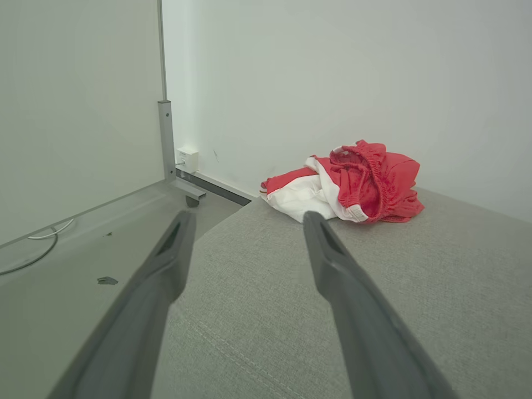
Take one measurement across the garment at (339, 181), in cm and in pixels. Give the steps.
True span ≈ 21.9 cm
Endpoints: (265, 181), (414, 181)
Span in the image = 414 - 265 = 149 px
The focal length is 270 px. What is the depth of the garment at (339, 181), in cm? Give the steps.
Distance from the camera = focal length × true span / span in the image = 270 × 21.9 / 149 = 39.7 cm
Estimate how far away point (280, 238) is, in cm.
36.0
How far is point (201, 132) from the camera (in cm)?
106.5
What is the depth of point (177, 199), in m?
1.116
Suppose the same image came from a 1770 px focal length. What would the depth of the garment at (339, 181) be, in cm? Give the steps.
Distance from the camera = focal length × true span / span in the image = 1770 × 21.9 / 149 = 260.2 cm
